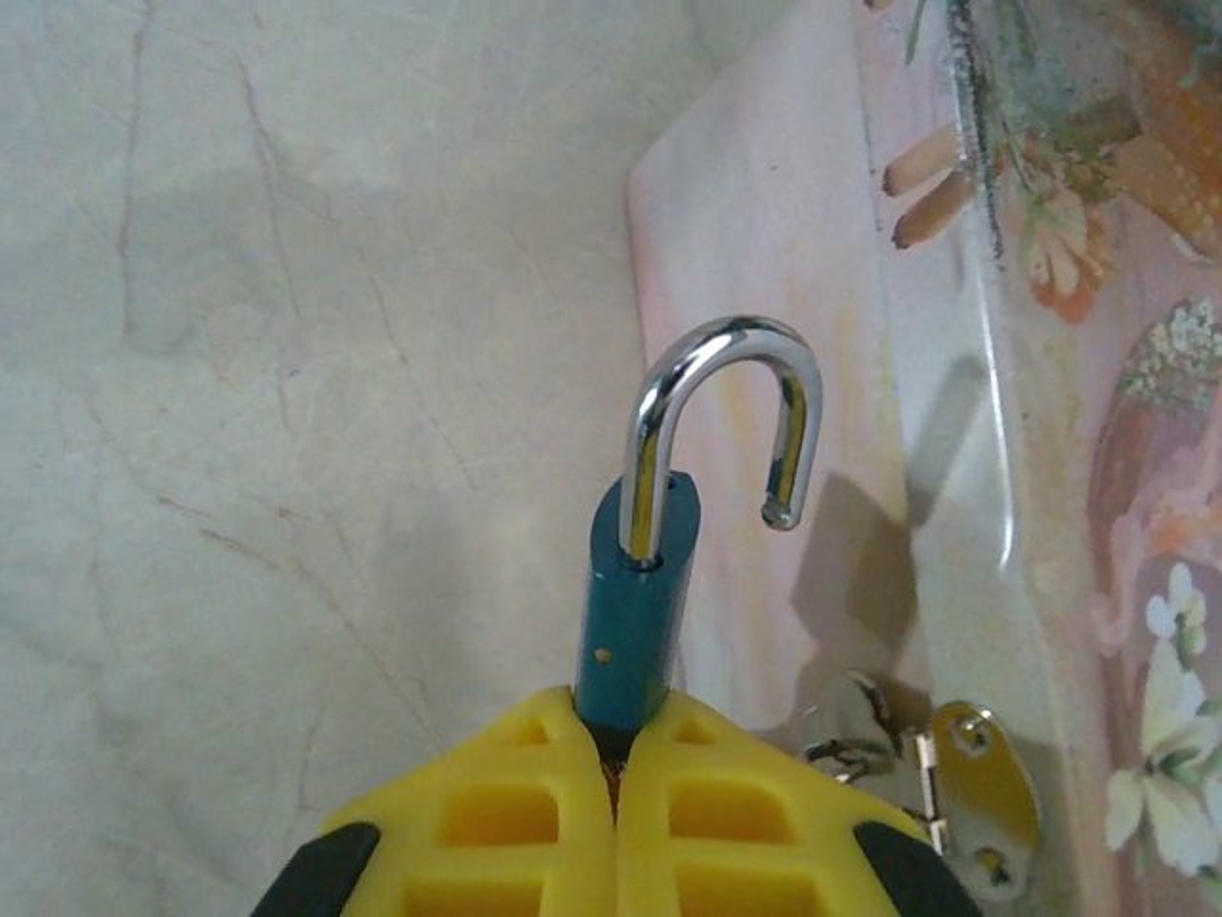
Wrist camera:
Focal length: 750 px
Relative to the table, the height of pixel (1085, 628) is 8 cm.
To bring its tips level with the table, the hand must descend 5 cm.
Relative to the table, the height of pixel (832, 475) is 6 cm.
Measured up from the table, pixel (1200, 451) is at 8 cm.
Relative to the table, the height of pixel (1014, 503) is 8 cm.
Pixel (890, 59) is 8 cm above the table.
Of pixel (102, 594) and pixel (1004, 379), pixel (102, 594) is lower.
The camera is 14 cm above the table.
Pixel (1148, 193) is 9 cm above the table.
